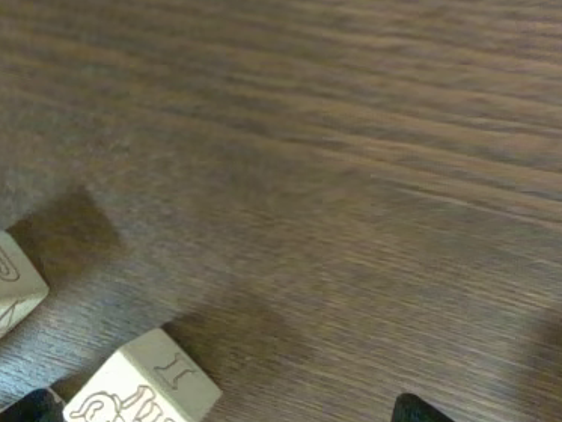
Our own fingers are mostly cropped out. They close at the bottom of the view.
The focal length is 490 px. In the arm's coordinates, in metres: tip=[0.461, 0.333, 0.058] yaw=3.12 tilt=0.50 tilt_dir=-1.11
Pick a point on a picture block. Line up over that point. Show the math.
Picture block: at (143, 403)
Spot straight below the gripper: (270, 349)
Offset right in the picture: about -0.030 m
Offset up in the picture: about -0.011 m
Picture right, in the arm's axes = (cos(yaw), sin(yaw)) = (cos(3.12), sin(3.12)) = (-1.000, 0.022)
Picture up, in the arm's axes = (-sin(yaw), cos(yaw)) = (-0.022, -1.000)
Move = offset right * picture right + offset up * picture up = -0.030 * (-1.000, 0.022) + (-0.011) * (-0.022, -1.000) = (0.030, 0.010) m
Target = tip + move = (0.461, 0.333) + (0.030, 0.010) = (0.491, 0.343) m
Distance to move = sqrt(0.030^2 + 0.010^2) = 0.032 m
Lined up to begin with (within 0.02 m)? 0.032 >= 0.02, so no
